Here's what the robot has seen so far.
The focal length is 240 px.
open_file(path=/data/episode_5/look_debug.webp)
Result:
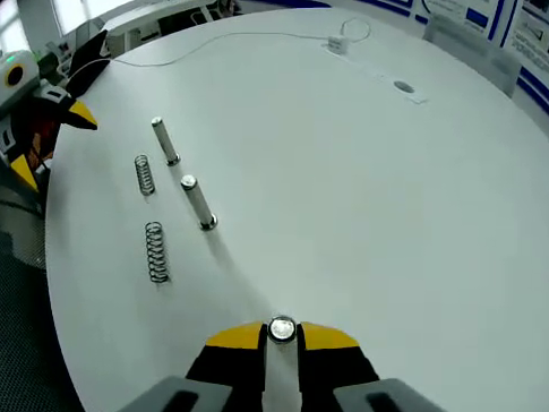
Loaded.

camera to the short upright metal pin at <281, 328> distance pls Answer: Approximately 113 millimetres.
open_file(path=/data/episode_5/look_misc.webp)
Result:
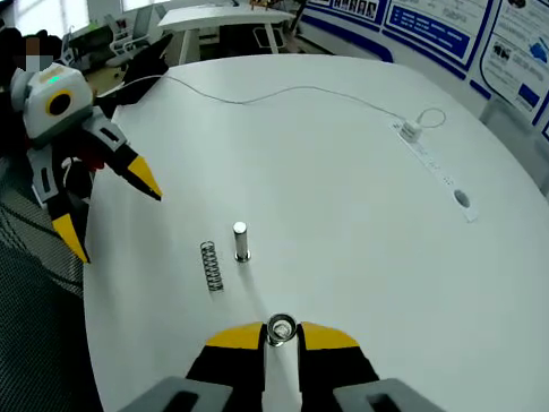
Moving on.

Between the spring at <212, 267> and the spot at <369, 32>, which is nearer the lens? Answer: The spring at <212, 267>.
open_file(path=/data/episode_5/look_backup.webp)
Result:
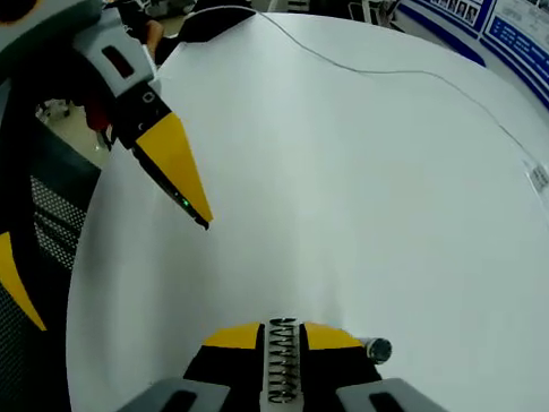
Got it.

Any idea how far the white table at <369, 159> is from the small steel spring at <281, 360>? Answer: Approximately 175 millimetres.
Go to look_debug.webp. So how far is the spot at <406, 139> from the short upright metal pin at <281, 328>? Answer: Approximately 271 millimetres.
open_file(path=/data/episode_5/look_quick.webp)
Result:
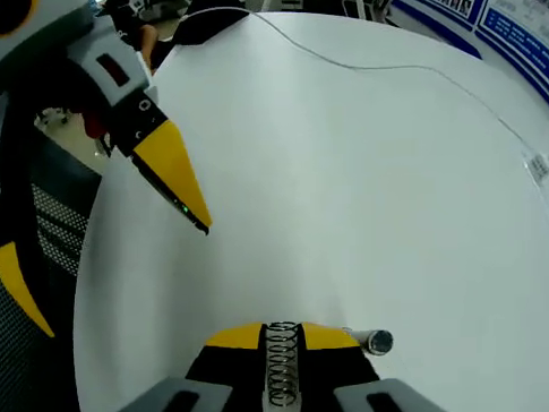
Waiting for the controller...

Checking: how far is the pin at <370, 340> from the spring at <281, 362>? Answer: Approximately 51 millimetres.
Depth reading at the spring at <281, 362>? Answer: Approximately 103 millimetres.
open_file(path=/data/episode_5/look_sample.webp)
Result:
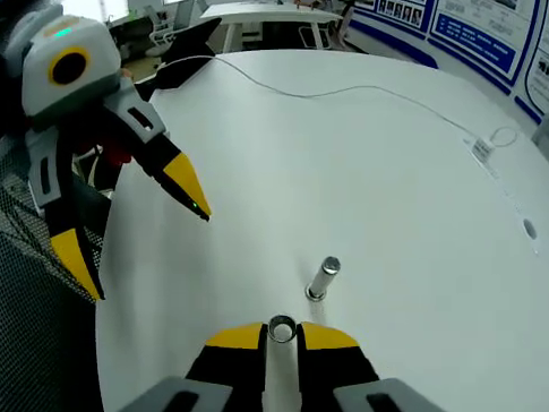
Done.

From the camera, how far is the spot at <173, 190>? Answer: Approximately 153 millimetres.
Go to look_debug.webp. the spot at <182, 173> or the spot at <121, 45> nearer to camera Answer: The spot at <182, 173>.
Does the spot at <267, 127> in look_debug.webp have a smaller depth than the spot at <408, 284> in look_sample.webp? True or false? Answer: False.
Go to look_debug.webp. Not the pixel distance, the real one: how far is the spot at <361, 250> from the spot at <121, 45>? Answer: Approximately 2389 millimetres.
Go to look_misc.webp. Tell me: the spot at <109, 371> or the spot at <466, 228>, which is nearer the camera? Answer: The spot at <109, 371>.
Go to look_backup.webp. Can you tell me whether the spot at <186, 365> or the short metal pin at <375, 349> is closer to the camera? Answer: The short metal pin at <375, 349>.
